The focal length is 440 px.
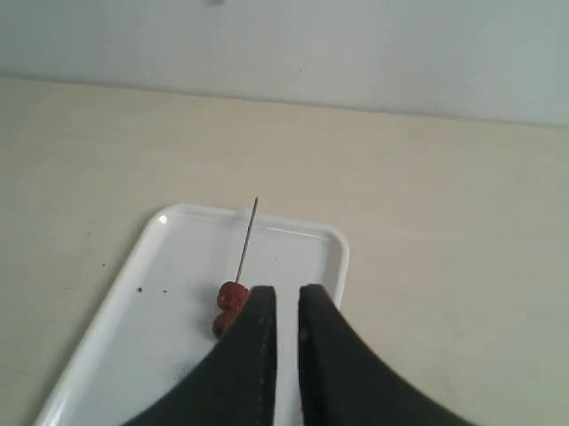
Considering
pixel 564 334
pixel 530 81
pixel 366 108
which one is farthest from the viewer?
pixel 366 108

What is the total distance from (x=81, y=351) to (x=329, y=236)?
226 millimetres

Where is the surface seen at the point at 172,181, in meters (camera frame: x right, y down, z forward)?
(-0.119, -0.015, 0.474)

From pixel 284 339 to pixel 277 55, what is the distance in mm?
308

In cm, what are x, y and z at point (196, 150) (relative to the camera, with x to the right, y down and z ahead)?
(-9.9, -5.2, 50.2)

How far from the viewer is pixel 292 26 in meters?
0.458

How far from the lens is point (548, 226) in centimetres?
39.5

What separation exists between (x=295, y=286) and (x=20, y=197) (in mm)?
322

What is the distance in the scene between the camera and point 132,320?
1.218 ft

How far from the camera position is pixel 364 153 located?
1.559 feet

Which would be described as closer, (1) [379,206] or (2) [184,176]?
(1) [379,206]

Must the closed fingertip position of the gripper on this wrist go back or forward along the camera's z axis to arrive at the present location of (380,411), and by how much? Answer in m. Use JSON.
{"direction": "back", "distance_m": 0.056}

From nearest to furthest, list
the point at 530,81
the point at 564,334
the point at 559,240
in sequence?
the point at 564,334
the point at 559,240
the point at 530,81

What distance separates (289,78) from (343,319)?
0.448 meters

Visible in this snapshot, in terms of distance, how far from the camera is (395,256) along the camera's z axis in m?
0.389

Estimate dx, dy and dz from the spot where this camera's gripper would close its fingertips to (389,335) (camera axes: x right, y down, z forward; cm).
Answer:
(8.2, 7.5, 22.4)

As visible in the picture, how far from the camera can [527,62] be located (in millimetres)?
429

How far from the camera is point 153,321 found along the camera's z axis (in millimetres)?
369

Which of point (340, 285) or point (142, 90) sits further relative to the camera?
point (142, 90)

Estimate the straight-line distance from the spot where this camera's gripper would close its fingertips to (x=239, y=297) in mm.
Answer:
244

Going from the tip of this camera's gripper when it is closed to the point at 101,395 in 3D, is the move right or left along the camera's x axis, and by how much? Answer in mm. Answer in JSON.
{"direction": "left", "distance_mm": 139}

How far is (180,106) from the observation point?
0.558 m

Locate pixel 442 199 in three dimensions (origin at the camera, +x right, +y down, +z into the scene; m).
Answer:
(0.154, 0.003, 0.425)

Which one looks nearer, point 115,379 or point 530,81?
point 115,379

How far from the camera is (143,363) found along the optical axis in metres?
0.347

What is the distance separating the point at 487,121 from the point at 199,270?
1.151 ft

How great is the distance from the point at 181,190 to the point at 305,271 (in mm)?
166
